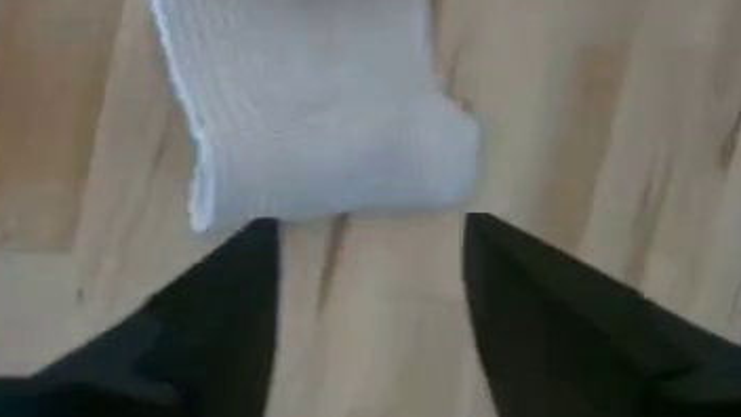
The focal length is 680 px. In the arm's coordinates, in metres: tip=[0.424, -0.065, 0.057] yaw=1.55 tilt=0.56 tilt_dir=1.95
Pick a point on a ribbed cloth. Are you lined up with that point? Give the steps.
Ribbed cloth: at (314, 140)
Where the gripper would land: (218, 170)
Error right in the picture ~ 0.026 m
Error up in the picture ~ 0.006 m
Picture right, in the arm's axes = (cos(yaw), sin(yaw)) = (cos(1.55), sin(1.55)) = (0.021, 1.000)
Picture up, in the arm's axes = (-sin(yaw), cos(yaw)) = (-1.000, 0.021)
Move = error right * picture right + error up * picture up = 0.026 * (0.021, 1.000) + 0.006 * (-1.000, 0.021) = (-0.005, 0.026) m
Target = tip + move = (0.424, -0.065) + (-0.005, 0.026) = (0.419, -0.039) m
Distance to move = sqrt((-0.005)**2 + 0.026**2) = 0.026 m
Lined up (within 0.02 m)? 0.026 >= 0.02, so no
